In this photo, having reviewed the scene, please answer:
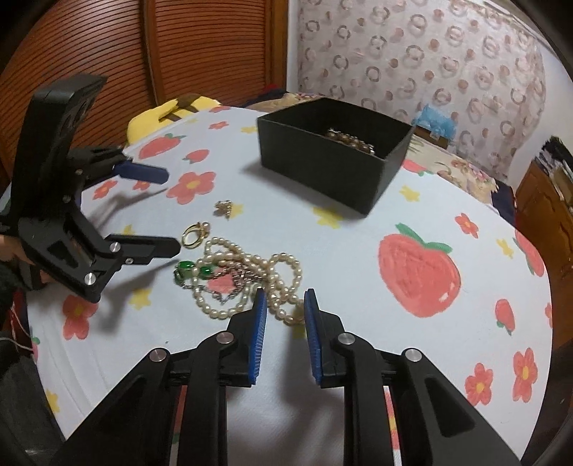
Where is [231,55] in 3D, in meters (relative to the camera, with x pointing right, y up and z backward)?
(-0.272, 0.932, -0.782)

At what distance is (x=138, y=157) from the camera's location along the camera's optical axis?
273mm

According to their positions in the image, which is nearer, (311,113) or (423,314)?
(423,314)

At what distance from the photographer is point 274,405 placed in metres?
0.096

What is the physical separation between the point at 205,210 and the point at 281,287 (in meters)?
0.103

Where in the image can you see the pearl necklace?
(249, 286)

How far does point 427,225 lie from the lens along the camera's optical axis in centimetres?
17.8

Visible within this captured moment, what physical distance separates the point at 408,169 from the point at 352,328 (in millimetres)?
216

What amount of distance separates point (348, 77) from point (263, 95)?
1.085 metres

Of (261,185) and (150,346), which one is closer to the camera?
(150,346)

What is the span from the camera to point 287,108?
210 millimetres

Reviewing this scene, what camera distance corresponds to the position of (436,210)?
0.192 metres

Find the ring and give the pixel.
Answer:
[194, 232]

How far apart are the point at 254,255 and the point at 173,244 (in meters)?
0.059

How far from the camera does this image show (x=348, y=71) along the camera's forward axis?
1.513 metres

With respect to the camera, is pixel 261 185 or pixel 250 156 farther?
pixel 250 156

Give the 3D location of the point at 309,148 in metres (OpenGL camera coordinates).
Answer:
(0.020, 0.079, -0.175)

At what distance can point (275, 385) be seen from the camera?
0.339ft

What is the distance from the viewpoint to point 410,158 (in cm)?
85.0
